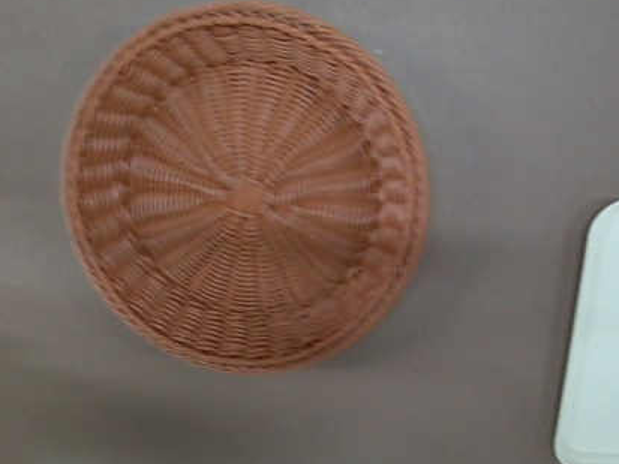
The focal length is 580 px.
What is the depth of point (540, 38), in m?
0.460
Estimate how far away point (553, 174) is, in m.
0.490
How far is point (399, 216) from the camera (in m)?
0.466
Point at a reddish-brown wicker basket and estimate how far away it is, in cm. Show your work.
Position in the image: (245, 165)
Opposite edges: (245, 3), (245, 371)
Size in pixels = 371 - 3 = 368 px
Real size ~ 28.8 cm
Distance from the camera = focal length * real size / size in pixels = 580 * 28.8 / 368 = 45.4 cm
